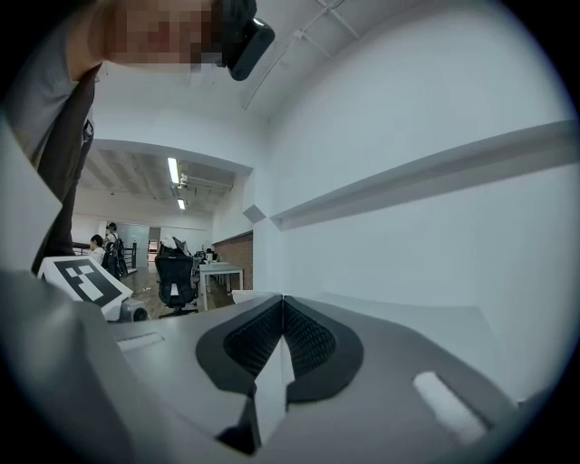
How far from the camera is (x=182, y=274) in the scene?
5.142 feet

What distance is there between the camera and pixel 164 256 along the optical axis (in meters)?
1.40

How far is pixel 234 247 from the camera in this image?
3376mm

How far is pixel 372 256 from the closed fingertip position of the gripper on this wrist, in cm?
89.5

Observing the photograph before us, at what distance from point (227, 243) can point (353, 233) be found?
3.82m

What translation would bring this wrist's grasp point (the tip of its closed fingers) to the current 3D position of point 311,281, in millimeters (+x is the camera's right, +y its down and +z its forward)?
(203, 431, 1102)

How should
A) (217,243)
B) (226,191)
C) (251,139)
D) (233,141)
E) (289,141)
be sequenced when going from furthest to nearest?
(217,243)
(226,191)
(251,139)
(233,141)
(289,141)

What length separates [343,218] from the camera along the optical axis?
1.01m

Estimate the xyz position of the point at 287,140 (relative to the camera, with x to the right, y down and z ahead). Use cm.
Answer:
(-2.6, -103.3, 142.7)

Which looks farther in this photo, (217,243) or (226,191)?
(217,243)

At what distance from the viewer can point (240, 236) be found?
2.89 m

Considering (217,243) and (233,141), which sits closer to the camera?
(233,141)

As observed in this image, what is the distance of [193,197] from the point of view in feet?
15.05

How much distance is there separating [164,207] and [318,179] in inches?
288.65

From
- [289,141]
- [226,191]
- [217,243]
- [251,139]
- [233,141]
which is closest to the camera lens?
[289,141]

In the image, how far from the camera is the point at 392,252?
70.6 centimetres

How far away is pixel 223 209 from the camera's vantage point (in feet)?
13.91

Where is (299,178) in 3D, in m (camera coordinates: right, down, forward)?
(0.087, -0.460, 1.215)

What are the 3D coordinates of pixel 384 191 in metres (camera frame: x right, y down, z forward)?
(0.610, -0.241, 0.765)

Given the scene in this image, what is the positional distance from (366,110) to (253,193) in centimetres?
138.5

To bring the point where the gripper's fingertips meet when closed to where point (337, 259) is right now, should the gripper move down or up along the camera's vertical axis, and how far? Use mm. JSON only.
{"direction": "down", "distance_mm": 185}

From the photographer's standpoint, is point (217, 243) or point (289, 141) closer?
point (289, 141)

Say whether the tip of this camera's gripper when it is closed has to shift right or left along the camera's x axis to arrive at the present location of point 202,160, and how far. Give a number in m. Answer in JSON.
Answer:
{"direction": "left", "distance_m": 1.071}

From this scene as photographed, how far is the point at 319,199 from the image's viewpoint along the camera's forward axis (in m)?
1.08

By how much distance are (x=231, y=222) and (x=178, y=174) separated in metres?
1.89

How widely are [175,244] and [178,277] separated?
0.52m

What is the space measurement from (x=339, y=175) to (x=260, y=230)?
115.1 centimetres
